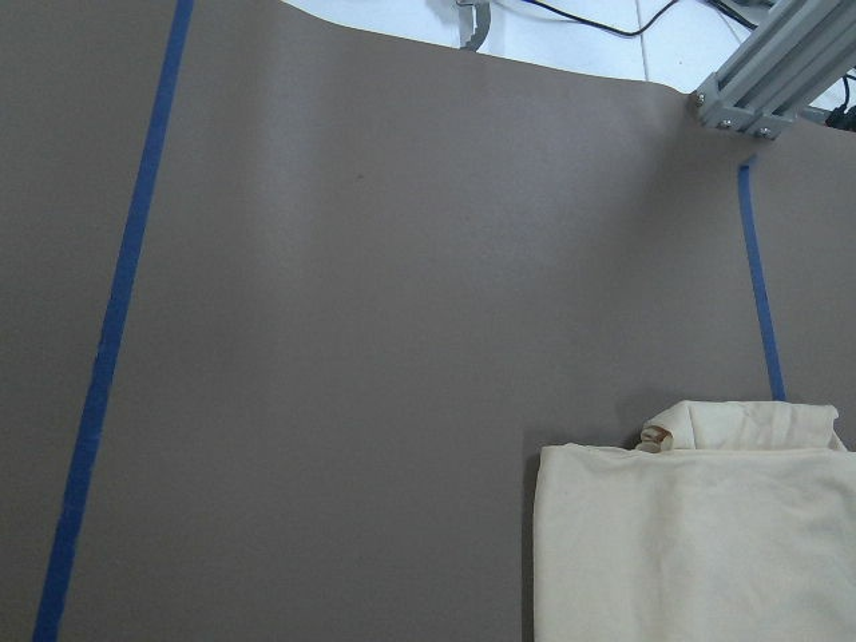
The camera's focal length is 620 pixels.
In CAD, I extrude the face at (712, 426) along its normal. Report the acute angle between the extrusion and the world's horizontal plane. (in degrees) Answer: 72
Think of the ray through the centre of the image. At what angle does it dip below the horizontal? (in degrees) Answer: 65
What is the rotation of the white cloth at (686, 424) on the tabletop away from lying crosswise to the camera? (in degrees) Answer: 2
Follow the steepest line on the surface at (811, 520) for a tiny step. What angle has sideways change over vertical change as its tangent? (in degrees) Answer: 89
